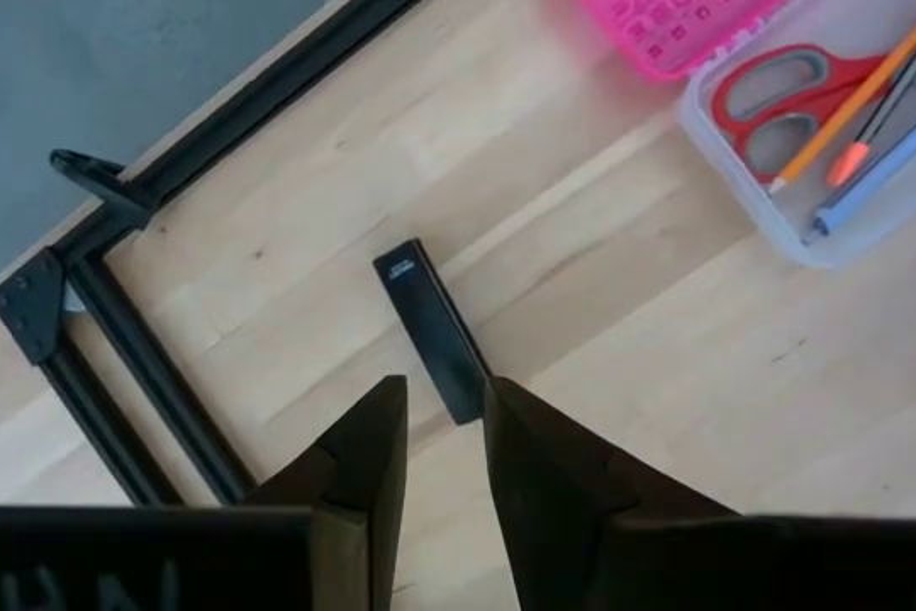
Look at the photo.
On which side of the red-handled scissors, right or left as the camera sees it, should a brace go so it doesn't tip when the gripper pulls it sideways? Left
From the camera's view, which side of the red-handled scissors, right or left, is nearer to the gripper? Left
